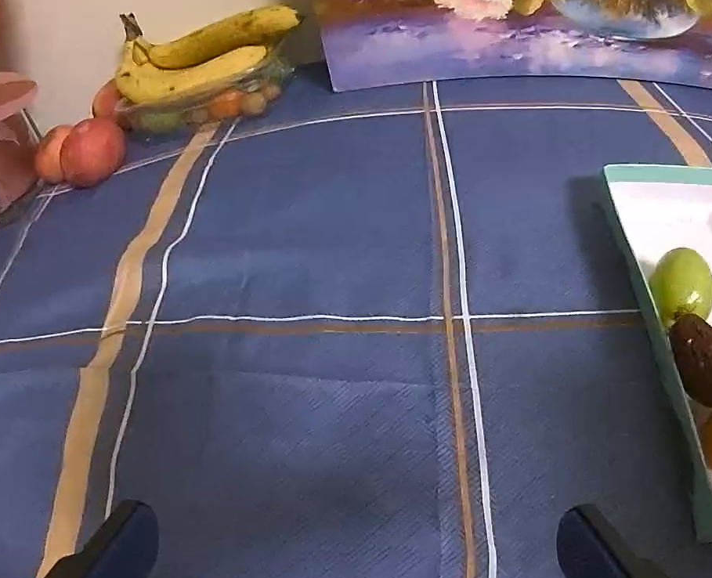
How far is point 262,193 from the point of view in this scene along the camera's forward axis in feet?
1.232

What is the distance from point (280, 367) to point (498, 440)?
0.127 meters

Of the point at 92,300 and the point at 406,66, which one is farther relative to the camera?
the point at 406,66

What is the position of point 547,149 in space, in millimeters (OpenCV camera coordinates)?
(149, -114, 348)

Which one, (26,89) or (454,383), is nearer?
(454,383)

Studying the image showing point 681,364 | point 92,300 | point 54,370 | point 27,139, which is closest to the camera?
point 681,364

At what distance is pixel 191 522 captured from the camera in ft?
0.720

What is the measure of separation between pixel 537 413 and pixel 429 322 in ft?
0.264

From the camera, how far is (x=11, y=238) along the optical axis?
1.491ft

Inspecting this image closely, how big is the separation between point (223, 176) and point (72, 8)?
0.355 metres

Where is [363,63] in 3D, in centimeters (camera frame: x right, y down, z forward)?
(0.7, -22.7, 44.5)

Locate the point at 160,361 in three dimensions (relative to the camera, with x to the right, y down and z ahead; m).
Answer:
(-0.126, 0.044, 0.290)

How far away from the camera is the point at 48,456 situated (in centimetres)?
26.0

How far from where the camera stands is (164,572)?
0.664 ft

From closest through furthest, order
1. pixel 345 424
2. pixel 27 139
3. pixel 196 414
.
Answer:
pixel 345 424, pixel 196 414, pixel 27 139

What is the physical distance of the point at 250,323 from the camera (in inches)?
11.61

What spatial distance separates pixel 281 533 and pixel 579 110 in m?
0.406

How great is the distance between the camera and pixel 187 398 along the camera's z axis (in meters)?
0.268

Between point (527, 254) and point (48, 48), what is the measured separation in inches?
24.61

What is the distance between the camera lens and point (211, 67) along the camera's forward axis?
43.6 centimetres

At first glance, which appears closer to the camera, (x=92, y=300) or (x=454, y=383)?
(x=454, y=383)

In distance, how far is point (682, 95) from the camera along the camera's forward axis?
1.264 feet

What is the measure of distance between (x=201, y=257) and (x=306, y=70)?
30.1 centimetres
